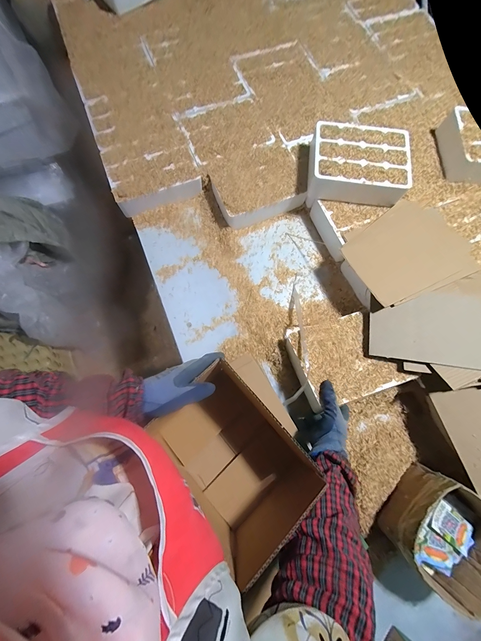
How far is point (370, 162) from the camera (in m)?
0.651
